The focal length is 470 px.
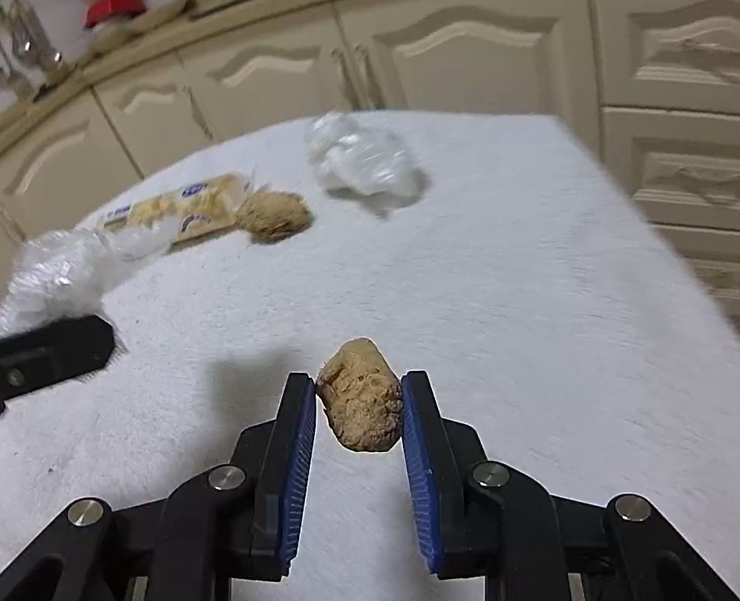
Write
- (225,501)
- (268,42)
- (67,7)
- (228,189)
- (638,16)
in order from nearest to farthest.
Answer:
1. (225,501)
2. (228,189)
3. (638,16)
4. (268,42)
5. (67,7)

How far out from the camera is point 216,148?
418 mm

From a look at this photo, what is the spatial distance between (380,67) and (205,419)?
0.67m

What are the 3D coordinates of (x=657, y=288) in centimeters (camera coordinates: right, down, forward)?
(11.6, -0.3, 16.5)

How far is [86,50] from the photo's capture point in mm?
1334

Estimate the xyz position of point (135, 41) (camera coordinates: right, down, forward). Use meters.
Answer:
(-0.740, -0.811, 1.195)

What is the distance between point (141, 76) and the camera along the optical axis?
91.0 cm

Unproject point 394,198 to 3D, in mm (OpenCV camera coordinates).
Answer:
(14, -57, 263)

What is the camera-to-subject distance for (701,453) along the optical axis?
11.7 centimetres

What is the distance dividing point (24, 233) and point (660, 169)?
4.410 feet

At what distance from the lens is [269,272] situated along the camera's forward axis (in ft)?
0.83

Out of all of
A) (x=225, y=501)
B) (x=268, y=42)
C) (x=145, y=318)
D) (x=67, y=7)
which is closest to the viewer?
(x=225, y=501)

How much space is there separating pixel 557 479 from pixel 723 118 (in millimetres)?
673

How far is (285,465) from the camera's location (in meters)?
0.09

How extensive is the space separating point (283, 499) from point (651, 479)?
111mm

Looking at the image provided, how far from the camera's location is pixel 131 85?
0.95 meters

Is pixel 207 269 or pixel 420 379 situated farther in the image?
pixel 207 269

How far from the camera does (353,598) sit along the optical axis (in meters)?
0.12

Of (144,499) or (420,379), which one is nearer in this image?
(420,379)

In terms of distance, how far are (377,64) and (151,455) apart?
695 mm

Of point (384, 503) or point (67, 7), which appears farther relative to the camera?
point (67, 7)

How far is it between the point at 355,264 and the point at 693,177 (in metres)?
0.67

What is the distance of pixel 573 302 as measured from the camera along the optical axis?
175mm
